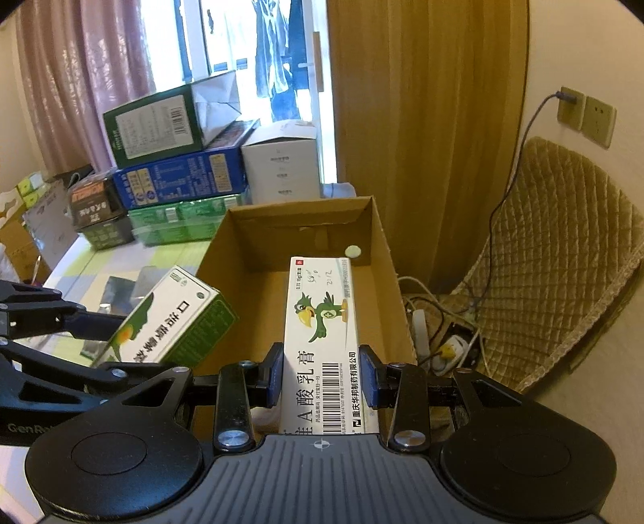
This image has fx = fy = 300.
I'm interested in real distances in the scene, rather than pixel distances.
Distance, the point at <253, 54> to the point at <89, 206>?
About 165.5 cm
How far away does the point at <134, 256> sit from the point where this was shot?
About 55.9 cm
Taking depth into account, what's the distance between the point at <353, 66> and the point at <134, 256>?
About 61.4 cm
Camera-to-point at <353, 66> range?
About 50.9 cm
What distance is the point at <169, 289> from the camera at?
About 17.3 cm
Who's closer to the camera, the point at <415, 309> or the point at <89, 206>?
The point at <89, 206>
Camera-to-point at <253, 54> range?
About 152.1 cm
I need to know if the point at <149, 270> is closer than 30 cm to the camera.
Nope
